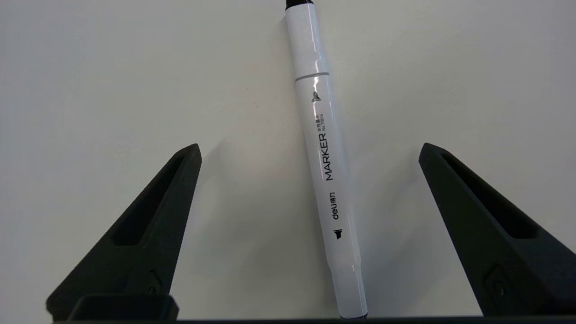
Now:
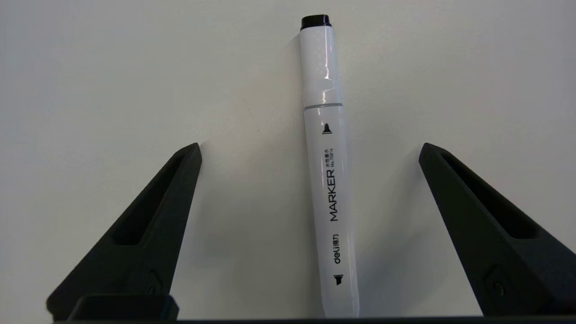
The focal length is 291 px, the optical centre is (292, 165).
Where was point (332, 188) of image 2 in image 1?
[325, 150]
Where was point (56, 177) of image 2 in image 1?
[85, 164]
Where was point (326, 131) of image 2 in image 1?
[316, 98]
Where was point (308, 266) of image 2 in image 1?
[311, 227]
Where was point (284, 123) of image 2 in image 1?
[279, 97]
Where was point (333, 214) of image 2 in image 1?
[328, 174]
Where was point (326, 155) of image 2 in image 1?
[317, 121]
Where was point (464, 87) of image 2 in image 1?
[445, 47]
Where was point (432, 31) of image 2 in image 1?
out of view
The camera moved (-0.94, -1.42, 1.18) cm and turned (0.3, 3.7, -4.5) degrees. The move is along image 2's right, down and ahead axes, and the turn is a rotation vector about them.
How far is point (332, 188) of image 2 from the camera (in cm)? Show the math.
Match in image 1: (325, 150)
Lens distortion: small
With the camera's turn undone = (325, 150) rotated by (-0.3, -3.7, 4.5) degrees = (307, 153)
Parallax in y = 153 - 188 = -35 px
Pixels from centre = 153 - 165 = -12 px
Depth = (focal length * move down - pixels from centre * move ahead) / parallax = (291 * (-1.42) - (-12) * 1.18) / (-35) = (-413.22 - (-14.16)) / (-35) = -399.06 / (-35) = 11.4 cm
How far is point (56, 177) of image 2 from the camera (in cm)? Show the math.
Match in image 1: (85, 164)
Lens distortion: small
With the camera's turn undone = (85, 164) rotated by (-0.3, -3.7, 4.5) degrees = (56, 148)
Parallax in y = 148 - 177 = -29 px
Pixels from centre = 148 - 165 = -17 px
Depth = (focal length * move down - pixels from centre * move ahead) / parallax = (291 * (-1.42) - (-17) * 1.18) / (-29) = (-413.22 - (-20.06)) / (-29) = -393.16 / (-29) = 13.6 cm
